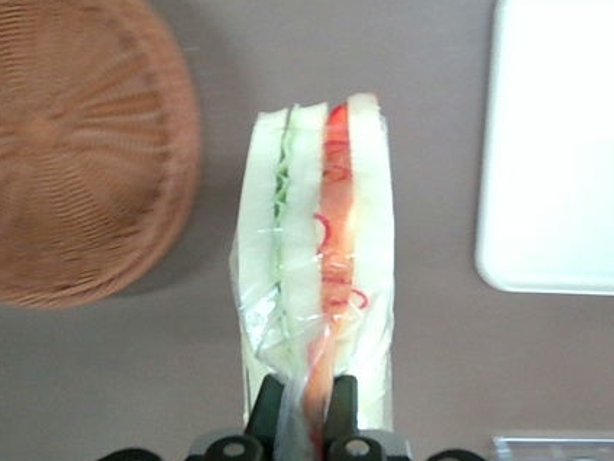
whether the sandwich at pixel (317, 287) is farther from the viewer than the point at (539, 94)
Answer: no
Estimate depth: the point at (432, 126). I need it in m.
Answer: 0.469 m
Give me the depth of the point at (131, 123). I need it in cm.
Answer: 48.8 cm
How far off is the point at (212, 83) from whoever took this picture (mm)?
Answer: 485 mm
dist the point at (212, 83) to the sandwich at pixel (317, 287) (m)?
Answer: 0.361 m
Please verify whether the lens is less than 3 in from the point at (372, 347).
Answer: no
